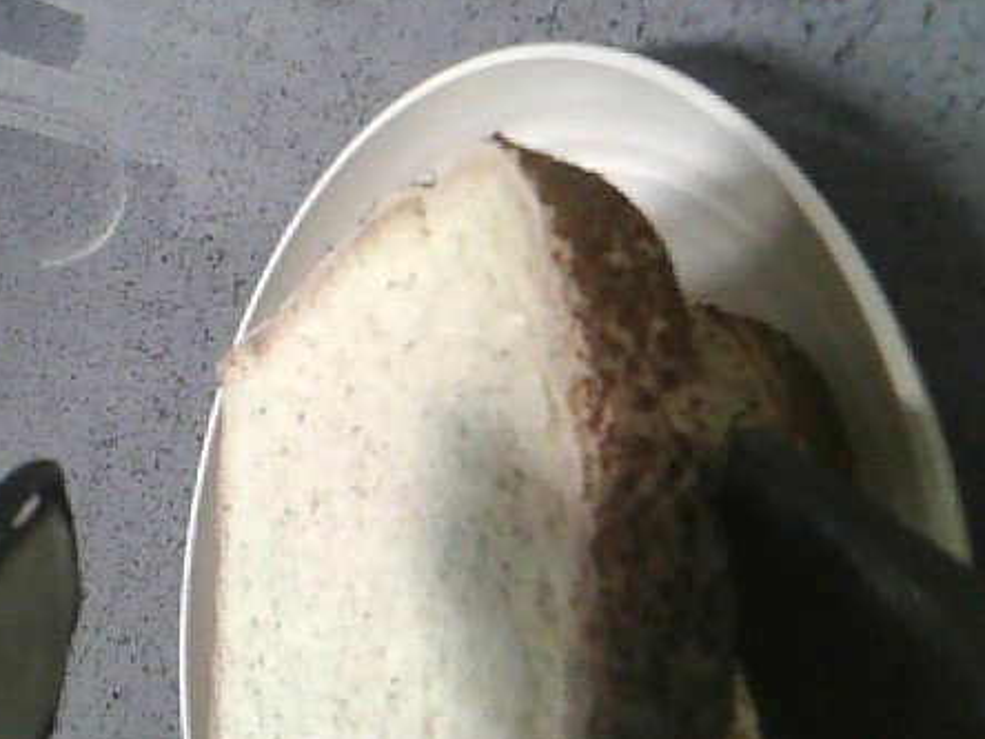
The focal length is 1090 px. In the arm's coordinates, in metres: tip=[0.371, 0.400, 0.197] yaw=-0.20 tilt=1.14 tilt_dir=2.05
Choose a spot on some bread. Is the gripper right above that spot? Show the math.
Bread: pixel (471, 564)
Spot straight below the gripper: (470, 535)
Error right in the picture ≈ -0.002 m
Error up in the picture ≈ -0.002 m
Picture right, in the arm's axes = (cos(yaw), sin(yaw)) = (cos(-0.20), sin(-0.20)) = (0.980, -0.199)
Picture up, in the arm's axes = (-sin(yaw), cos(yaw)) = (0.199, 0.980)
Move = error right × picture right + error up × picture up = -0.002 × (0.980, -0.199) + (-0.002) × (0.199, 0.980) = (-0.002, -0.002) m
Goal = tip + move = (0.371, 0.400) + (-0.002, -0.002) = (0.369, 0.398) m
Distance to move = √((-0.002)² + (-0.002)²) = 0.003 m
Lined up (within 0.02 m)? 0.003 < 0.02, so yes
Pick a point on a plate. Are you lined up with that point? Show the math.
Plate: pixel (757, 243)
Spot straight below the gripper: (470, 535)
Error right in the picture ≈ 0.001 m
Error up in the picture ≈ 0.048 m
Picture right, in the arm's axes = (cos(yaw), sin(yaw)) = (cos(-0.20), sin(-0.20)) = (0.980, -0.199)
Picture up, in the arm's axes = (-sin(yaw), cos(yaw)) = (0.199, 0.980)
Move = error right × picture right + error up × picture up = 0.001 × (0.980, -0.199) + 0.048 × (0.199, 0.980) = (0.011, 0.047) m
Goal = tip + move = (0.371, 0.400) + (0.011, 0.047) = (0.382, 0.447) m
Distance to move = √(0.011² + 0.047²) = 0.048 m
Lined up (within 0.02 m)? 0.048 ≥ 0.02, so no
